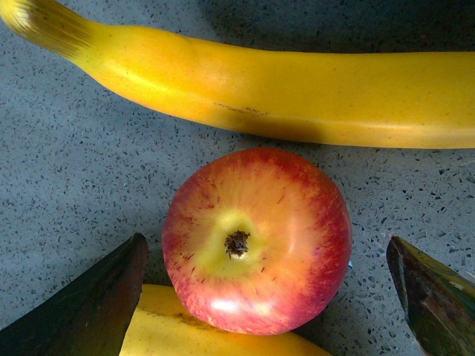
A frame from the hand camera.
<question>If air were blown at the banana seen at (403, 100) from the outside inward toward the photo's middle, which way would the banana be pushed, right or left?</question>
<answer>left</answer>
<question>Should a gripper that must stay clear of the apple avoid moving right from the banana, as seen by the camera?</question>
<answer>no</answer>
